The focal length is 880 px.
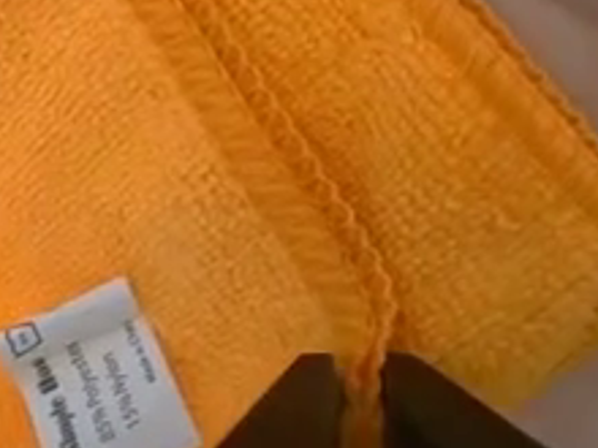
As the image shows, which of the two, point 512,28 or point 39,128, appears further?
point 39,128

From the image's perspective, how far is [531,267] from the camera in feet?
0.36

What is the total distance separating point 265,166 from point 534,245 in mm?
37

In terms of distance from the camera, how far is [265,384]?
123 millimetres

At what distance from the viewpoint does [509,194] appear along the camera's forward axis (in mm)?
111

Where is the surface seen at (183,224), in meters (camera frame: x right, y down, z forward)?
(-0.016, 0.000, 0.125)

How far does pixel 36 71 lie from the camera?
0.13 m

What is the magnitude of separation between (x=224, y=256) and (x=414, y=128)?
1.25 inches

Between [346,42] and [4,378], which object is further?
[4,378]

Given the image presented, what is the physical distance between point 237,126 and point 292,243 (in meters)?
0.02

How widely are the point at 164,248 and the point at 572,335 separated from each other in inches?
2.24

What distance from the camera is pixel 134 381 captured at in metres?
0.13

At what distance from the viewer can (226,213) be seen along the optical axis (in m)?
0.12

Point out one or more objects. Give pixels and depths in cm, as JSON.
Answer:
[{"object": "stitched hem", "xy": [332, 272], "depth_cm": 11.8}, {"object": "white label", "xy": [88, 384], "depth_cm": 13.3}]

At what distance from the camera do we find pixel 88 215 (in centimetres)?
13.0

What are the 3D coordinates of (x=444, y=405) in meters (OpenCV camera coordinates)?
(0.015, 0.019, 0.089)

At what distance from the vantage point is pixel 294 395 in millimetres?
91
